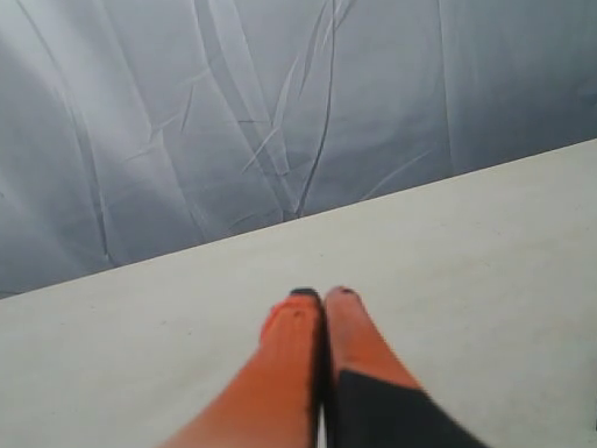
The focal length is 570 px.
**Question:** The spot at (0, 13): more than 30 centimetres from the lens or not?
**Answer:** Yes

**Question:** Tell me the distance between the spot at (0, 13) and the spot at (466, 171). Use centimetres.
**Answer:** About 66.8 centimetres apart.

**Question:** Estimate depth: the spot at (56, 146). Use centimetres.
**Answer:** About 73.8 centimetres.

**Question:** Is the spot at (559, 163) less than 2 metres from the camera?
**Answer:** Yes

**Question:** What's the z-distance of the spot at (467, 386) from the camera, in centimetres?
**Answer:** Somewhere near 47.5 centimetres.

